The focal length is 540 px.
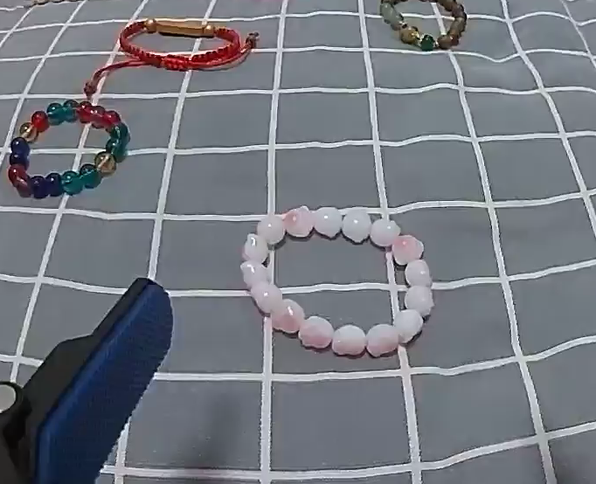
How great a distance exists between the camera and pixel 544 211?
226mm

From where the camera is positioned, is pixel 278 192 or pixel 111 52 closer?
pixel 278 192

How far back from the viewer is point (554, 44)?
0.292 m

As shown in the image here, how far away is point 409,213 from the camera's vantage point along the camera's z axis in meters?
0.230

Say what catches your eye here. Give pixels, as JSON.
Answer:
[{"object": "red cord bracelet", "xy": [182, 45]}, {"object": "multicoloured bead bracelet", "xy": [68, 150]}, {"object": "pink bead bracelet", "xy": [339, 281]}]

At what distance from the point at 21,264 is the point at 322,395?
0.141m

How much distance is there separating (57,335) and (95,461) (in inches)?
5.17

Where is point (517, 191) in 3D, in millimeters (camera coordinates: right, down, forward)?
(101, -21, 233)

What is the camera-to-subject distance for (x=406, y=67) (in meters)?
0.281

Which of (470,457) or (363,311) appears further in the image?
(363,311)

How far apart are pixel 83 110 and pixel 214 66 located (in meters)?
0.077

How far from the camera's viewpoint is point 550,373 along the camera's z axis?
0.605 feet

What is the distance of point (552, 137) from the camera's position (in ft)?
0.813

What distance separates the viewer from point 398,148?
0.248 m

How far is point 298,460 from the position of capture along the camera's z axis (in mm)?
172

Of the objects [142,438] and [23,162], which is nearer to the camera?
[142,438]

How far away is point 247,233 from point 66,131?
0.389ft

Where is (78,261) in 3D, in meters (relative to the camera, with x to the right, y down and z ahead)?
(-0.095, 0.012, 0.220)
